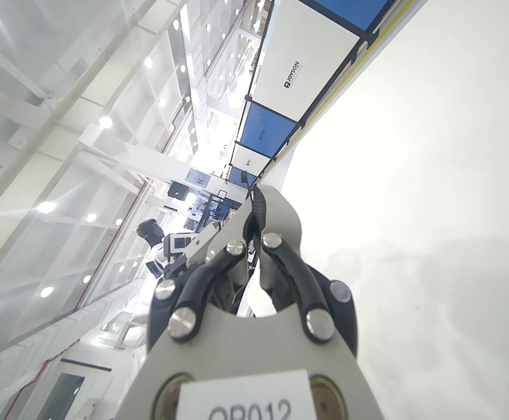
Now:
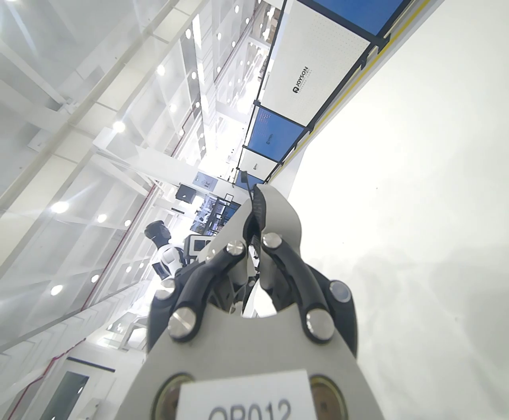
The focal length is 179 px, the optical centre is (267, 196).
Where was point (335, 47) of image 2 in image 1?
[326, 41]
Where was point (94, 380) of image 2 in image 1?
[90, 380]
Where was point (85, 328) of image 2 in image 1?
[78, 329]
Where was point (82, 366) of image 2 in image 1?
[77, 366]
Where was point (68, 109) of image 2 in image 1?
[50, 104]
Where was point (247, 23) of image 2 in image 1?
[237, 14]
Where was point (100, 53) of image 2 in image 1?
[83, 44]
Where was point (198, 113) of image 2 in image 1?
[189, 108]
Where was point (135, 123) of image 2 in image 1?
[122, 119]
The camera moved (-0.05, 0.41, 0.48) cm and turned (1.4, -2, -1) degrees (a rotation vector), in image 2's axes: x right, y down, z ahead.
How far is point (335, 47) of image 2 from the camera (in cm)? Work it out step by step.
Match in image 1: (326, 41)
Lens distortion: small
Corrected for the turn = (326, 41) rotated by (-1.4, 2, 1) degrees = (334, 48)
Parallax in x = 334 - 335 = -1 px, too small to triangulate
Depth by eye ≈ 151.1 cm
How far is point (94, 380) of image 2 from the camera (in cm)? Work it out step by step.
Match in image 1: (90, 380)
Lens distortion: small
Corrected for the turn = (90, 380) rotated by (-1.4, 2, 1) degrees = (95, 380)
Parallax in x = 95 - 94 = 1 px, too small to triangulate
Depth by eye ≈ 393.8 cm
